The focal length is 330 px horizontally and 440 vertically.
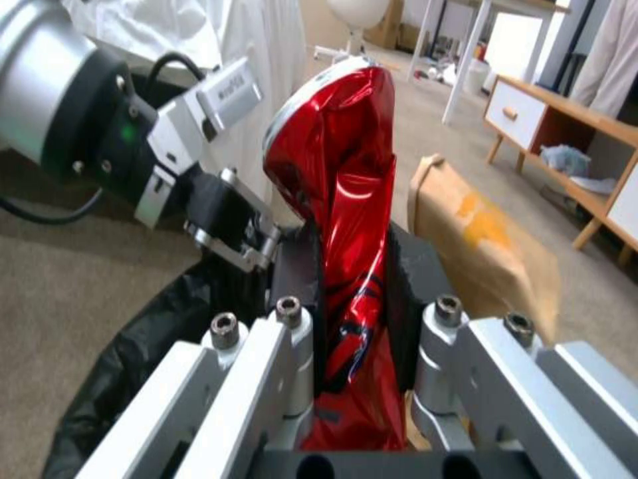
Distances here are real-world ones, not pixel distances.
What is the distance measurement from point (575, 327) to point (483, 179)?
3.000ft

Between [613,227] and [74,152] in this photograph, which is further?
[613,227]

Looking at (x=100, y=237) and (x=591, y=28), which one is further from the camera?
(x=591, y=28)

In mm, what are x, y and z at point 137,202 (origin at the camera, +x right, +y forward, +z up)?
(-110, 195, 17)

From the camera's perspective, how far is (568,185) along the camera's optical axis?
1.406 m

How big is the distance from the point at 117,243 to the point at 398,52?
14.849ft

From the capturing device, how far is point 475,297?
0.499 feet

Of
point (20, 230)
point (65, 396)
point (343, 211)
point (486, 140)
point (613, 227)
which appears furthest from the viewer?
point (486, 140)

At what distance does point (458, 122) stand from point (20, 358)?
2.798 meters

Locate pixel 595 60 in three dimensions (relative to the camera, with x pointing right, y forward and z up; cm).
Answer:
(174.7, 204.6, 84.9)

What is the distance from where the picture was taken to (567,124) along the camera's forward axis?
5.220ft

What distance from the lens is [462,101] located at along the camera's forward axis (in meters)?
3.381

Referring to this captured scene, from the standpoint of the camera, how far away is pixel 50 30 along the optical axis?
6.53 inches

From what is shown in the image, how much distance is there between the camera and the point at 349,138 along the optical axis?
100 mm

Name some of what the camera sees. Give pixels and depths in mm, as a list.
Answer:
- crushed red can (345, 219): 102 mm

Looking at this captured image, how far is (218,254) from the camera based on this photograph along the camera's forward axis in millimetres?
216

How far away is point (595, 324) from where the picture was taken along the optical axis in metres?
1.006

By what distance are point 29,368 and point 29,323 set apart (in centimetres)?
8.5
